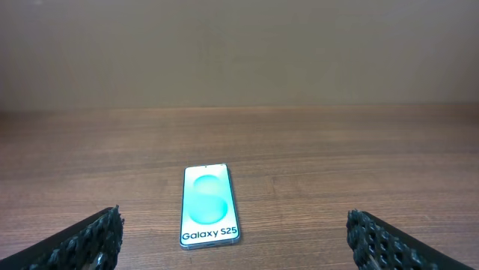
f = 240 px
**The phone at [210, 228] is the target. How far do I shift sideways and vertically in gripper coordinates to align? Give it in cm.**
Left by 3.4 cm, down by 15.3 cm

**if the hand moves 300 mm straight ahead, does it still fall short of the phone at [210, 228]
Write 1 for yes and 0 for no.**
0

